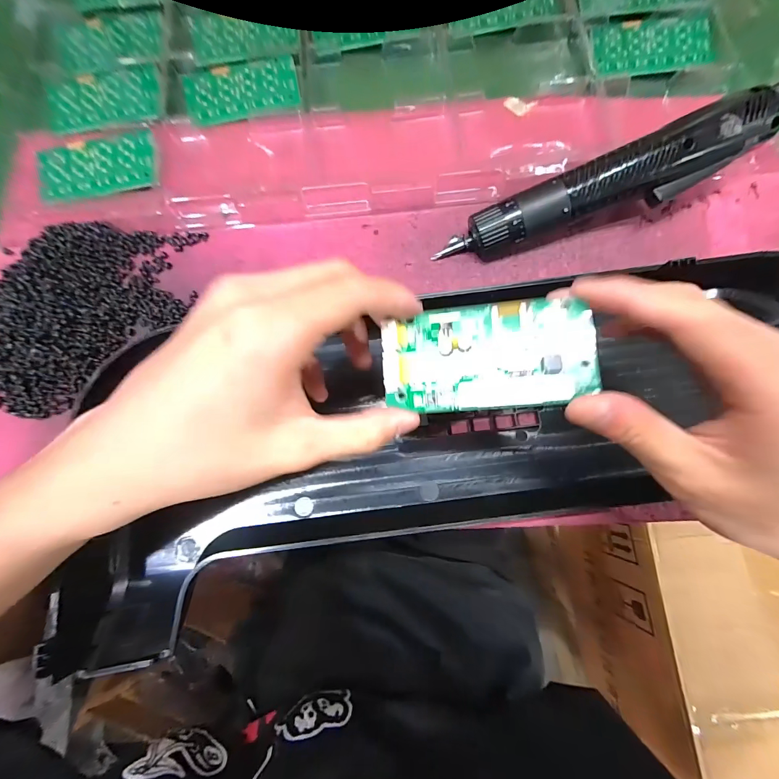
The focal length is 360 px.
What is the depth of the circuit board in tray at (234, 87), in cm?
29.9
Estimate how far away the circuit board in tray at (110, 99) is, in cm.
29.9
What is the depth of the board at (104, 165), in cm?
28.3
